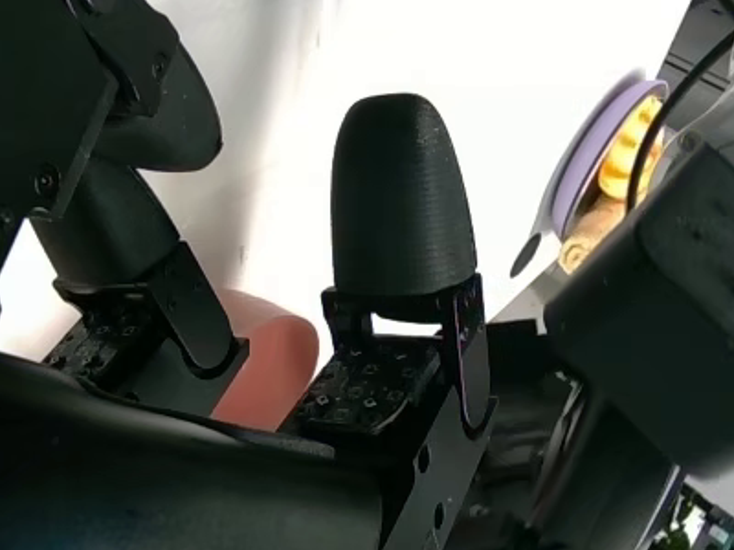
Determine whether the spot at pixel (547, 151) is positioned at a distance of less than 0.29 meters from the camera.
no

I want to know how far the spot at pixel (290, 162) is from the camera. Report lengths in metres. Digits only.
0.375

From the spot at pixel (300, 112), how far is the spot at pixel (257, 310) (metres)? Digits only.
0.099

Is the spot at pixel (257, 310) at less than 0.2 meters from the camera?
no

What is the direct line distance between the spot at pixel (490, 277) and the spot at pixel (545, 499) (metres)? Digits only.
0.494

